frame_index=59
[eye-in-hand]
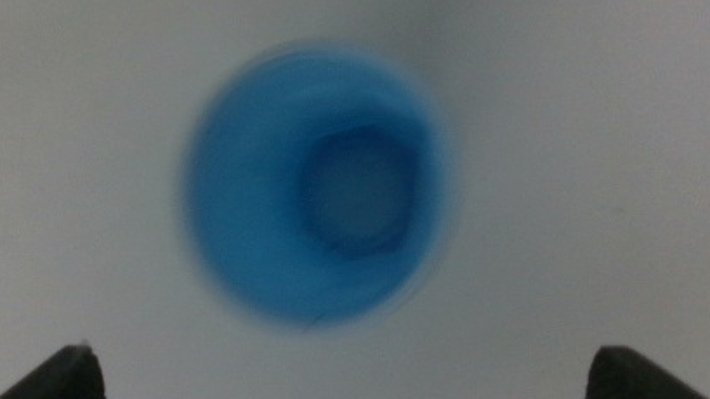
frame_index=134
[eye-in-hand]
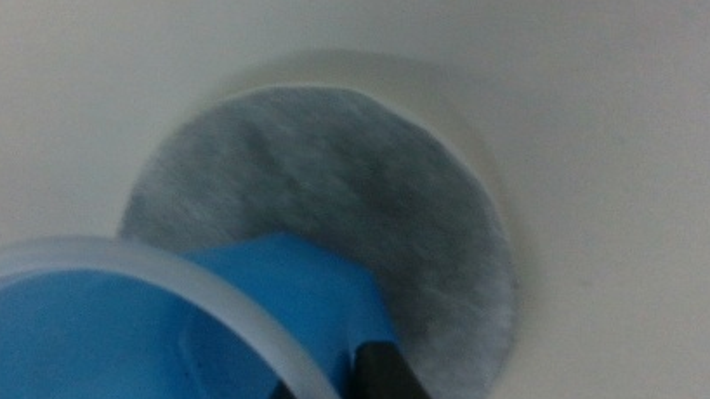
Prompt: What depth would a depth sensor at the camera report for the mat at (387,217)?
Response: Approximately 16.1cm.

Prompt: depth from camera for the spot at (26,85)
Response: Close to 17.5cm.

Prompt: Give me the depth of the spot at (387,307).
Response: The spot at (387,307) sits about 16.5cm away.

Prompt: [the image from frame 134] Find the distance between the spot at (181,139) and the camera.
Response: Approximately 16.4cm.

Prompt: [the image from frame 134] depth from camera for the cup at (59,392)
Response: Roughly 15.9cm.

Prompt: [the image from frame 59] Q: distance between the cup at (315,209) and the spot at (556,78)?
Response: Close to 8.6cm.

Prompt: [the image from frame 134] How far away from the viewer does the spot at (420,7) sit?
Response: The depth is 16.2cm.

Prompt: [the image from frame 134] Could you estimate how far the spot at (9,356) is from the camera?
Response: I'd estimate 15.9cm.

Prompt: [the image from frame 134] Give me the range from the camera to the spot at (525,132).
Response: I'd estimate 16.4cm.

